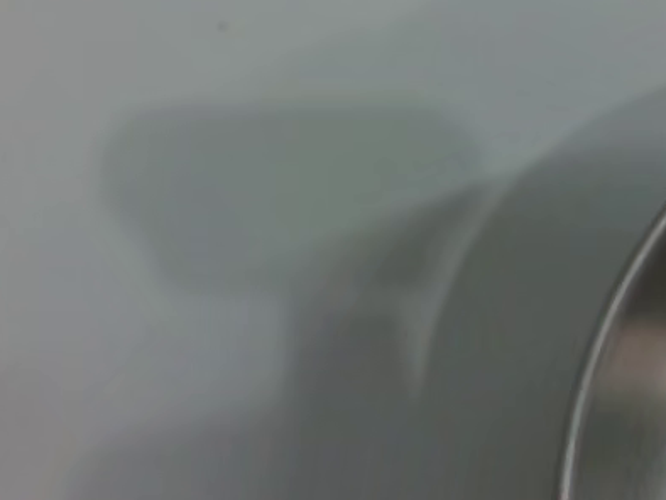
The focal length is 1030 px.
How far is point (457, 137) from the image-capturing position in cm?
28.9

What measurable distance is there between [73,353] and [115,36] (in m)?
0.10

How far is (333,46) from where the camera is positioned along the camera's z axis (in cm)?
30.5

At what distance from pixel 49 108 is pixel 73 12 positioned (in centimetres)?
3.3

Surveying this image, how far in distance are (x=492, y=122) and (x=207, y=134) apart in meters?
0.08

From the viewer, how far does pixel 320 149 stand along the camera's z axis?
0.950 feet

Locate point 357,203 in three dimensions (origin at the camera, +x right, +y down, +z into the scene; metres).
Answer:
(0.007, -0.013, 0.284)

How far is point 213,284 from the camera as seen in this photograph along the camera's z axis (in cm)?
27.7

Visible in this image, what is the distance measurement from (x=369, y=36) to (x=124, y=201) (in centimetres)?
8.8

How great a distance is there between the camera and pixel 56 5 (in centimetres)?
31.0

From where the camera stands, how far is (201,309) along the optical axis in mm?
275

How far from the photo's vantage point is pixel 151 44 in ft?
1.00

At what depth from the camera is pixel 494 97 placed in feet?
0.96

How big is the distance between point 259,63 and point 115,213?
0.06 metres

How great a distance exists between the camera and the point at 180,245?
0.28 metres

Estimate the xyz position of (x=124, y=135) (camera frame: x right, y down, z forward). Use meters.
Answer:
(-0.061, -0.033, 0.295)

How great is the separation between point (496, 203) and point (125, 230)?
0.337 ft

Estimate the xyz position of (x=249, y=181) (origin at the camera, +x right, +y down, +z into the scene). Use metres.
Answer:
(-0.023, -0.019, 0.287)
